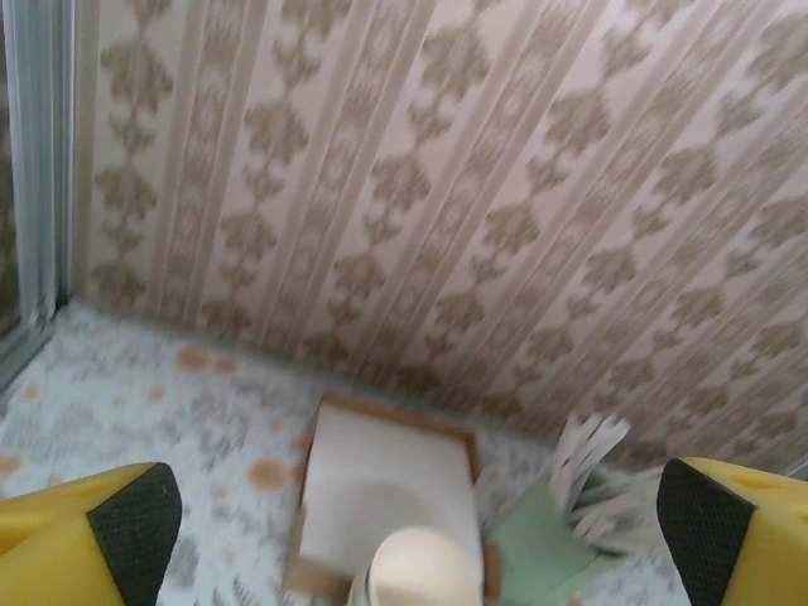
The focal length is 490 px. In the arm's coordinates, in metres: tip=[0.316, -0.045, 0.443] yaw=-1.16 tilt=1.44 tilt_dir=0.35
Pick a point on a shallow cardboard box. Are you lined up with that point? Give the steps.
Shallow cardboard box: at (307, 577)
Going straight down, the gripper lands: below the picture
Error right in the picture ≈ 0.062 m
Error up in the picture ≈ 0.173 m
Picture right, in the arm's axes = (cos(yaw), sin(yaw)) = (cos(-1.16), sin(-1.16)) = (0.399, -0.917)
Picture up, in the arm's axes = (-sin(yaw), cos(yaw)) = (0.917, 0.399)
Move = error right × picture right + error up × picture up = 0.062 × (0.399, -0.917) + 0.173 × (0.917, 0.399) = (0.183, 0.012) m
New position = tip + move = (0.316, -0.045) + (0.183, 0.012) = (0.499, -0.033) m
Distance to move = √(0.183² + 0.012²) = 0.183 m
Lined up (within 0.02 m)? 0.183 ≥ 0.02, so no
